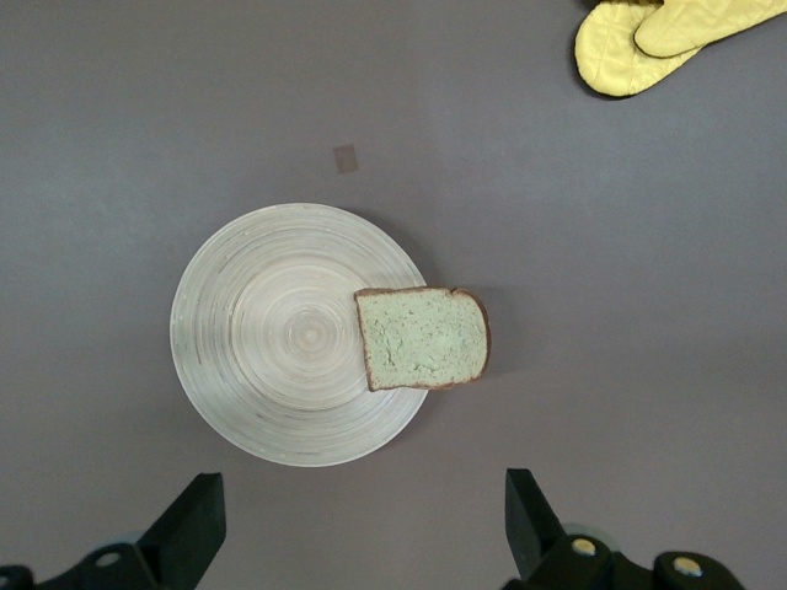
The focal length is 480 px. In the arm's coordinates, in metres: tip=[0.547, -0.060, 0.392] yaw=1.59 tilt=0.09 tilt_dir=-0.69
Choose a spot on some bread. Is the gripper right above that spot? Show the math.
Bread: pixel (427, 338)
Spot straight below the gripper: (406, 308)
Offset right in the image ~ 0.021 m
Offset up in the image ~ -0.031 m
Image right, in the arm's axes = (cos(yaw), sin(yaw)) = (cos(1.59), sin(1.59)) = (-0.019, 1.000)
Image up, in the arm's axes = (-sin(yaw), cos(yaw)) = (-1.000, -0.019)
Move = offset right * image right + offset up * image up = 0.021 * (-0.019, 1.000) + (-0.031) * (-1.000, -0.019) = (0.031, 0.022) m
Goal = tip + move = (0.547, -0.060) + (0.031, 0.022) = (0.578, -0.038) m
Distance to move = sqrt(0.031**2 + 0.022**2) = 0.038 m
Lined up (within 0.02 m)? 0.038 >= 0.02, so no
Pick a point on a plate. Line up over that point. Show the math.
Plate: pixel (266, 332)
Spot straight below the gripper: (406, 308)
Offset right in the image ~ -0.168 m
Offset up in the image ~ -0.034 m
Image right, in the arm's axes = (cos(yaw), sin(yaw)) = (cos(1.59), sin(1.59)) = (-0.019, 1.000)
Image up, in the arm's axes = (-sin(yaw), cos(yaw)) = (-1.000, -0.019)
Move = offset right * image right + offset up * image up = -0.168 * (-0.019, 1.000) + (-0.034) * (-1.000, -0.019) = (0.037, -0.167) m
Goal = tip + move = (0.547, -0.060) + (0.037, -0.167) = (0.584, -0.227) m
Distance to move = sqrt(0.037**2 + (-0.167)**2) = 0.171 m
Lined up to begin with (within 0.02 m)? 0.171 >= 0.02, so no
